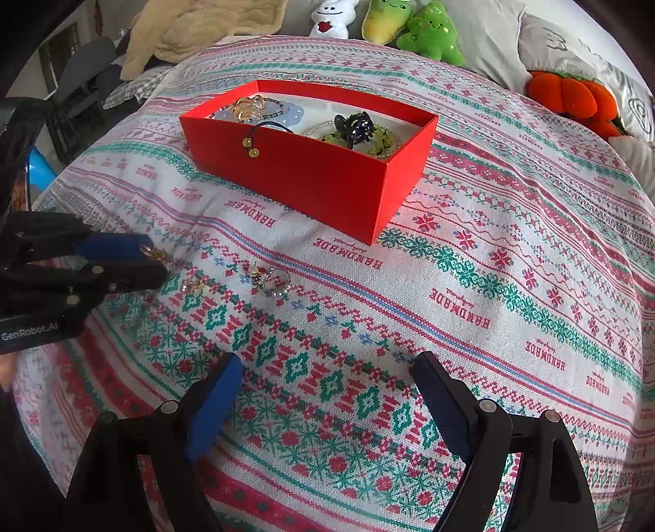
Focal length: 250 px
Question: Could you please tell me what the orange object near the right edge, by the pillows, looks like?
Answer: It looks like a plush pumpkin.

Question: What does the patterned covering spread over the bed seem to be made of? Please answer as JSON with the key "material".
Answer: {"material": "fabric"}

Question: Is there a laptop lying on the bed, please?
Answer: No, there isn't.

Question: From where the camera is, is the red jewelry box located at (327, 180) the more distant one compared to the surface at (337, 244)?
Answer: no

